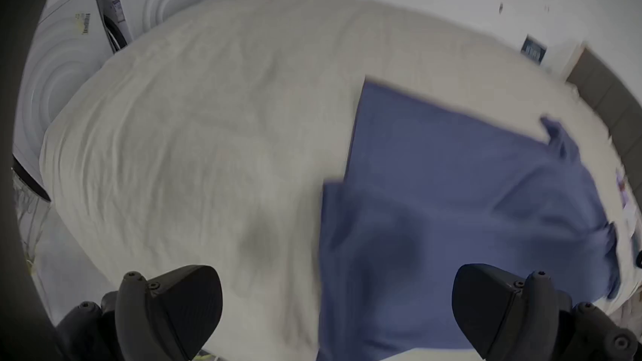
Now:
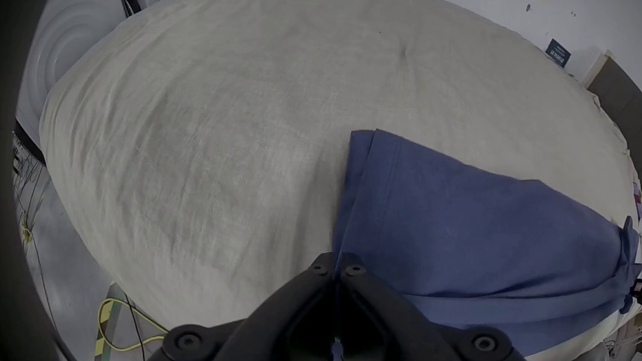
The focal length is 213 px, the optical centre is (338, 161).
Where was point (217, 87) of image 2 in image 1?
[212, 143]
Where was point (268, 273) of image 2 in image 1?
[272, 291]
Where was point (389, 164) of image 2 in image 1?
[355, 203]
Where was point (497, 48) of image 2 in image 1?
[469, 60]
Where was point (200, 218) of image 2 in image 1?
[217, 256]
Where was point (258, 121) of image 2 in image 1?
[251, 174]
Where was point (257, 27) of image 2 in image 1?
[239, 73]
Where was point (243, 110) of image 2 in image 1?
[238, 164]
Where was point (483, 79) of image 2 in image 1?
[449, 101]
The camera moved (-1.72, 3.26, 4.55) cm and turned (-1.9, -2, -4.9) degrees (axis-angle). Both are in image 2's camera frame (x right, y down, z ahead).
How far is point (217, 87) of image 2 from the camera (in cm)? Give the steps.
In image 1: (212, 143)
Lens distortion: too large to triangulate
Depth ≈ 18.6 cm
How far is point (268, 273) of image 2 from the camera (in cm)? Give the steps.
In image 1: (272, 291)
Lens distortion: too large to triangulate
Depth ≈ 11.1 cm
